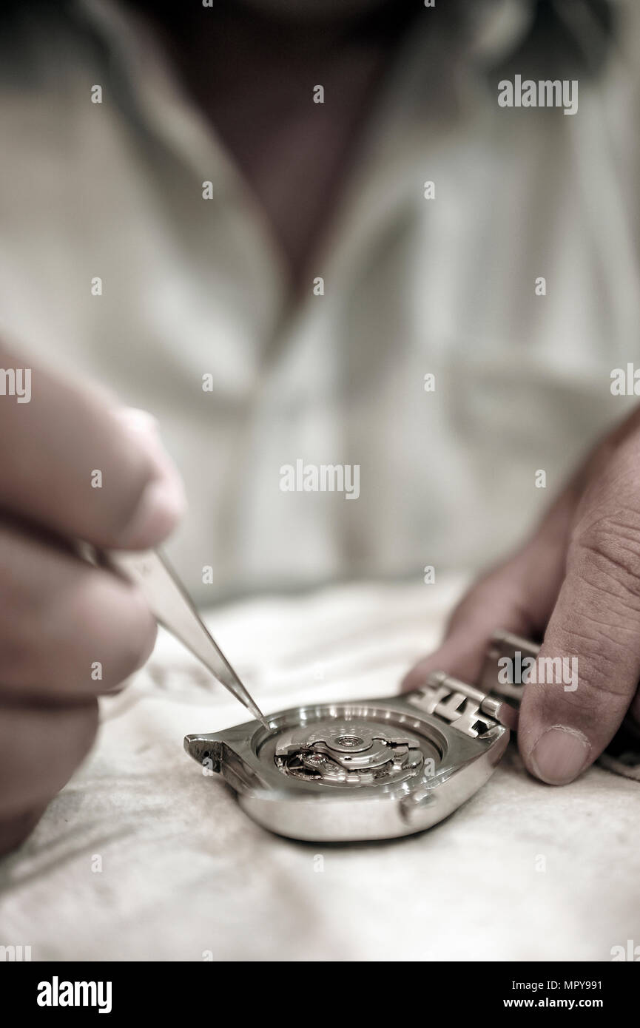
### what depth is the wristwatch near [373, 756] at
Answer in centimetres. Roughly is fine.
18 cm.

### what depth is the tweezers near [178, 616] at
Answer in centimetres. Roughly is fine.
17 cm.

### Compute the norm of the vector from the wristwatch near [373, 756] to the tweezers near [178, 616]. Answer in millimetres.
36 mm.

